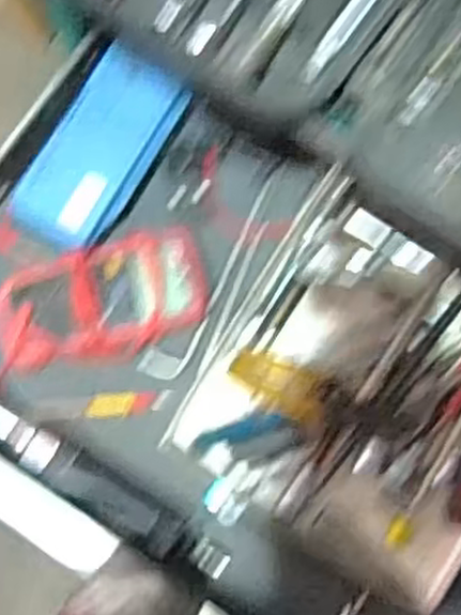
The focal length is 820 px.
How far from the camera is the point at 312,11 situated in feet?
1.781

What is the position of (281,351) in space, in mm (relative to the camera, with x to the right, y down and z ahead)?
(45, 38, 720)

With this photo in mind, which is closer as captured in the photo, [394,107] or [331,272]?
[394,107]

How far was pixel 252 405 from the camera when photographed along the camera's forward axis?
711 millimetres

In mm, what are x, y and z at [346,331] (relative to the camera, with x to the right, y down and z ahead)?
(102, 20, 723)

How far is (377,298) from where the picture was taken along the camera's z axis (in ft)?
2.386

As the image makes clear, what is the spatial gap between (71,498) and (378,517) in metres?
0.251

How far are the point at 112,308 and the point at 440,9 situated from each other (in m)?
0.350

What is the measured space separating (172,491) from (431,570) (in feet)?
0.726

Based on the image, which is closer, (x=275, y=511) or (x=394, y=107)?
(x=394, y=107)

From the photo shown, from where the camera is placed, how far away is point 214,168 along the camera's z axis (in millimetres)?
753

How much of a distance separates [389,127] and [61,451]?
14.84 inches

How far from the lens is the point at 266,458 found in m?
0.696

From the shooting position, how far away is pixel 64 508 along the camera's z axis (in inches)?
25.10

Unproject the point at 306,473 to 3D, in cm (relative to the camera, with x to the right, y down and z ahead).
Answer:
(6.4, 13.8, 69.1)

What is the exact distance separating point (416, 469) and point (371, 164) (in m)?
0.301

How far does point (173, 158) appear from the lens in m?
0.753

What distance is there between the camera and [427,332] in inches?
28.11

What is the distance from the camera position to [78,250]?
69.4cm

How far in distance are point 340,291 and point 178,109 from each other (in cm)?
21.8
